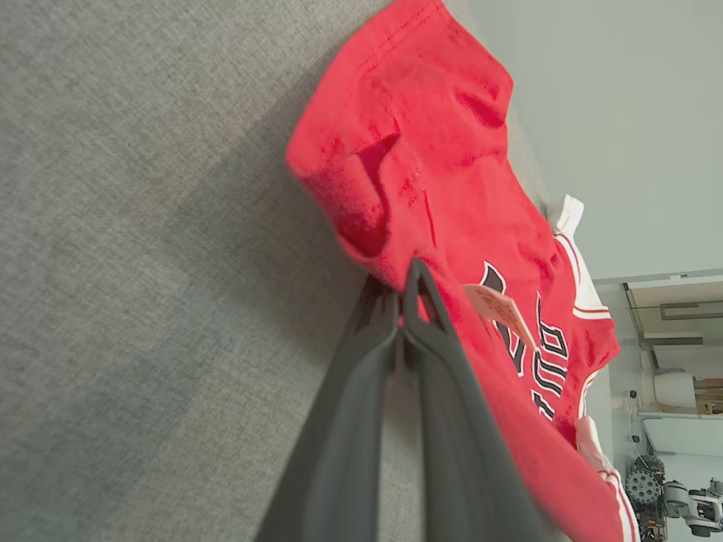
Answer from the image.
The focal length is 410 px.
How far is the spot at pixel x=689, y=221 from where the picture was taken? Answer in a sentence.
From the viewpoint of this photo, the spot at pixel x=689, y=221 is 70.5 centimetres away.
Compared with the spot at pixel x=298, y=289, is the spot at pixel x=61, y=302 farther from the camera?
no
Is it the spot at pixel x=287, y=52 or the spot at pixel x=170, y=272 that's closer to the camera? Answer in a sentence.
Weighing the spot at pixel x=287, y=52 against the spot at pixel x=170, y=272 for camera distance, the nearer is the spot at pixel x=170, y=272.
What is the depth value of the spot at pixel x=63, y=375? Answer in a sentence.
From the viewpoint of this photo, the spot at pixel x=63, y=375 is 10.7 centimetres away.
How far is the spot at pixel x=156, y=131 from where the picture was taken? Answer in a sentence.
The estimated depth of the spot at pixel x=156, y=131 from the camera is 11.8 centimetres.
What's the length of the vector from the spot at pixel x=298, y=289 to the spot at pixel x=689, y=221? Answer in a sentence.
The actual distance between the spot at pixel x=298, y=289 and the spot at pixel x=689, y=221 is close to 84.5 centimetres.
